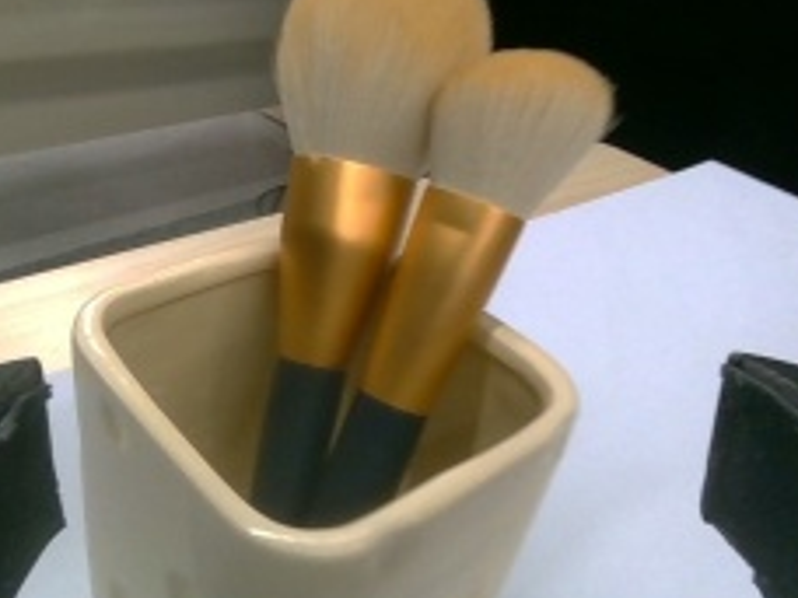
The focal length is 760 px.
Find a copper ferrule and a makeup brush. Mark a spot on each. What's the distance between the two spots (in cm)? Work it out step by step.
Copper ferrule: pixel (348, 197), depth ~ 16.3 cm
Makeup brush: pixel (523, 106), depth ~ 14.8 cm
Offset in the image plane ~ 3.7 cm
Depth offset = 16.3 - 14.8 = 1.5 cm
Straight-line distance = sqrt(offset in the image plane**2 + depth offset**2) = sqrt(3.7**2 + 1.5**2) = 4.0 cm
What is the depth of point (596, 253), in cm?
43.8
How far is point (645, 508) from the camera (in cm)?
27.9
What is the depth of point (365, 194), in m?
0.163
